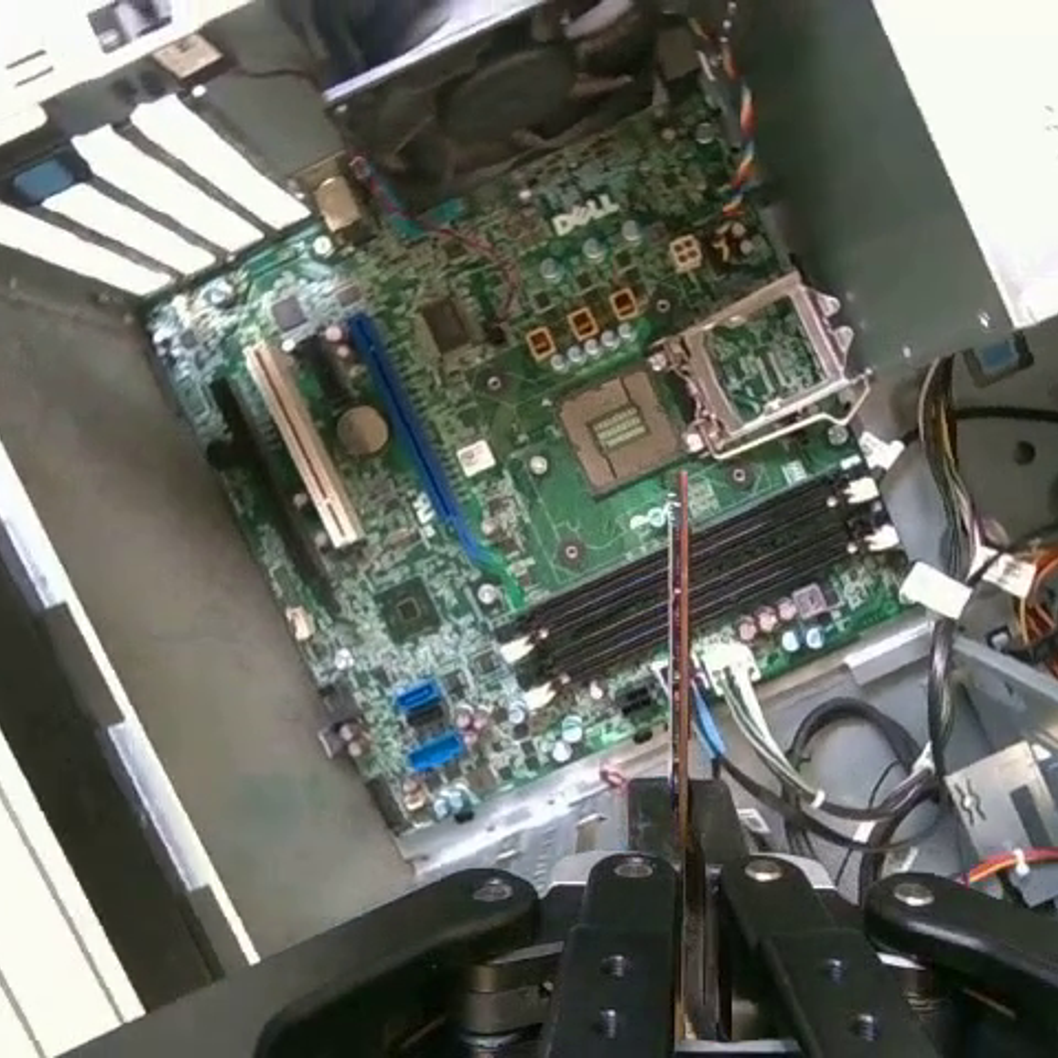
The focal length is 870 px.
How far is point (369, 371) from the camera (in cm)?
35.0
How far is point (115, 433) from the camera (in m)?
0.305
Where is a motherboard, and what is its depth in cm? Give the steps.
Position in the image: (448, 406)
Edges: (258, 560), (830, 315)
Apparent size = √((830 − 258)² + (560 − 315)²) = 622 px
Actual size ≈ 24.9 cm
Depth = focal length × actual size / apparent size = 870 × 24.9 / 622 = 34.8 cm
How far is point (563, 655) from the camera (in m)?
0.356
